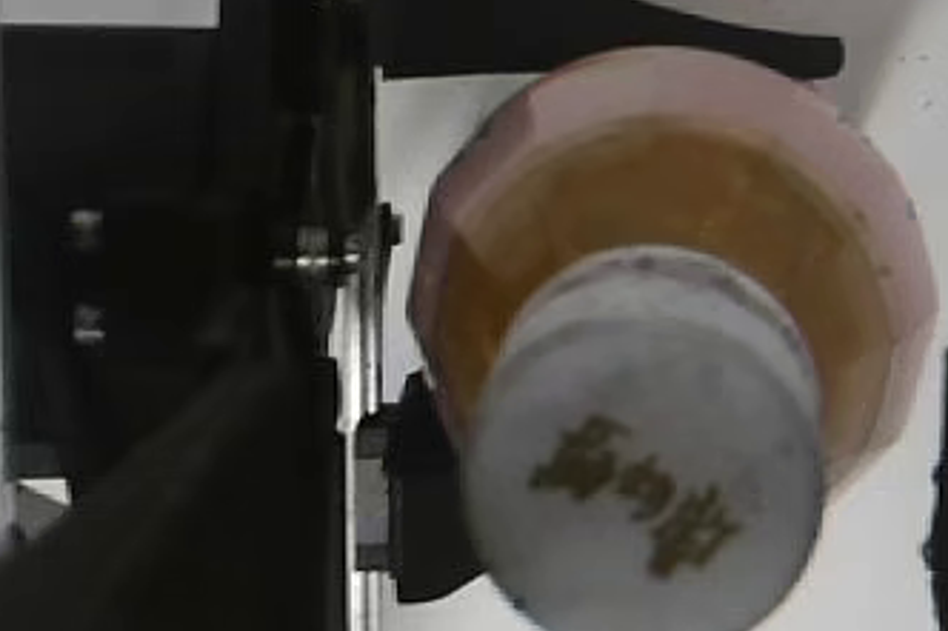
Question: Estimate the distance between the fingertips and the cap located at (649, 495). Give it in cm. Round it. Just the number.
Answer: 2

